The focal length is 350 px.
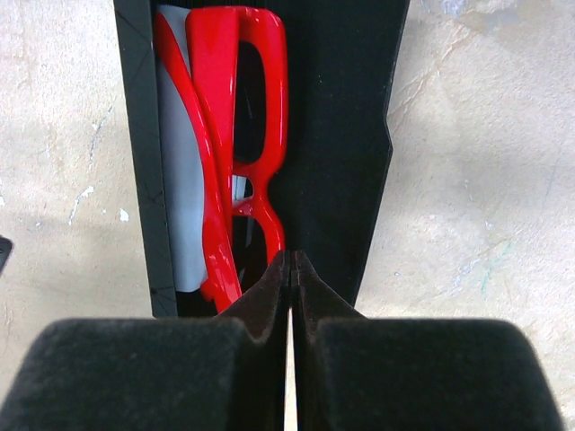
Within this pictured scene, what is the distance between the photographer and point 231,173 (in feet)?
0.476

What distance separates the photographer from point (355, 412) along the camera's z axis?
2.9 centimetres

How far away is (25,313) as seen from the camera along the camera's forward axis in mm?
231

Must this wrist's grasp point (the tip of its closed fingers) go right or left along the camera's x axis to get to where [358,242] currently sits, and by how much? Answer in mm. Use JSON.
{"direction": "right", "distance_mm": 31}

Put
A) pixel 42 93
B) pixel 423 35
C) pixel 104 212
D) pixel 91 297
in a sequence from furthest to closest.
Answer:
pixel 91 297 → pixel 104 212 → pixel 42 93 → pixel 423 35

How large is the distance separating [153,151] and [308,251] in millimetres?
82

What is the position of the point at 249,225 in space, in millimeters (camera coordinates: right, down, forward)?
(-22, 3, 177)

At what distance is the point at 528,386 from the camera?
3.1 cm

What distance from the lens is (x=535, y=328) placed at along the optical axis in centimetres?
20.4

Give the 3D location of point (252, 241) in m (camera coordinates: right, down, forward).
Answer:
(-0.021, 0.011, 0.180)

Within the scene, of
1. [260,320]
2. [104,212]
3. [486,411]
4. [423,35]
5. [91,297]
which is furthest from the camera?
[91,297]

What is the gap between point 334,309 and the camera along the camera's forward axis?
0.085 metres

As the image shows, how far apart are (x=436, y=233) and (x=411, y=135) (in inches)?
2.12

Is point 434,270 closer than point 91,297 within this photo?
Yes

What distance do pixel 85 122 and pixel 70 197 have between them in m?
0.044

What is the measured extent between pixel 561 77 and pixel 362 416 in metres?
0.175

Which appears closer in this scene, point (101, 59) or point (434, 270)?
point (101, 59)

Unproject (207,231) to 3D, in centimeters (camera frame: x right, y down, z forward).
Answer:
(-3.8, 0.5, 15.9)

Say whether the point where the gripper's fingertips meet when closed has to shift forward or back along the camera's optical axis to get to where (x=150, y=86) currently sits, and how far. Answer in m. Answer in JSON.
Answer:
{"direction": "back", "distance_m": 0.020}

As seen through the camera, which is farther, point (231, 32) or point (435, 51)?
point (435, 51)

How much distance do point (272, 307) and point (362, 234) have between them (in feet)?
0.269

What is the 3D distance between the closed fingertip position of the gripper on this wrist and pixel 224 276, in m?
0.037

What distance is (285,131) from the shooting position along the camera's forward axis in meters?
0.143

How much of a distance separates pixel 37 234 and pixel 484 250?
0.250m

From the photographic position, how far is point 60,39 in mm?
154

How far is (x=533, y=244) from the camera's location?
0.180m

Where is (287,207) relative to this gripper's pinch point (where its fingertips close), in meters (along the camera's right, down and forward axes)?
(-0.002, -0.022, 0.018)
